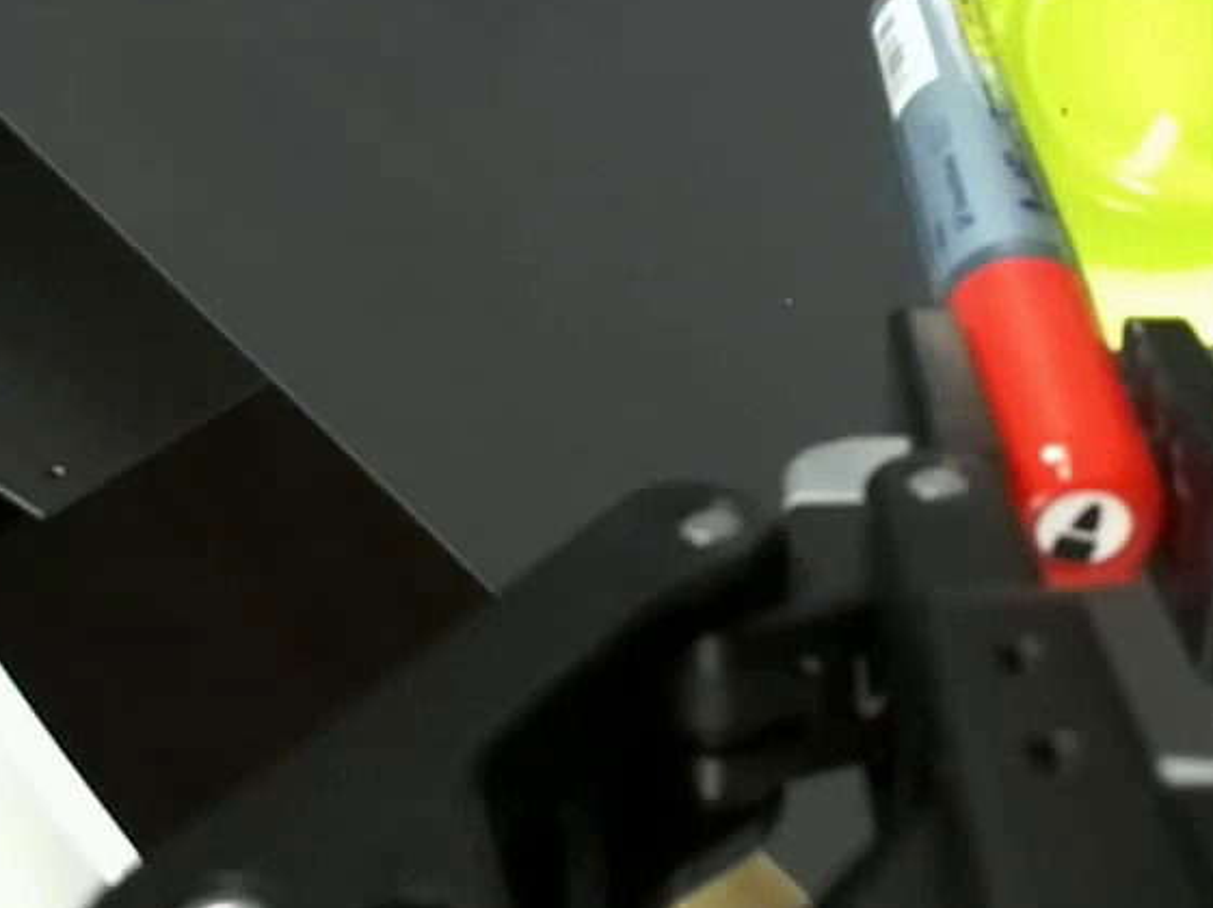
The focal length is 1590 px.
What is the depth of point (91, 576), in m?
1.037
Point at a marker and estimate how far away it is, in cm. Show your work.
Pixel: (1006, 286)
Endpoints: (942, 301), (1071, 251)
Span in pixels = √((1071 - 942)² + (301 - 251)²) = 138 px
Physical span ≈ 1.5 cm
Depth = focal length · physical span / span in pixels = 1590 · 1.5 / 138 = 17.3 cm
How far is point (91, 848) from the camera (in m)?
0.973
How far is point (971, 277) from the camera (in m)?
0.178
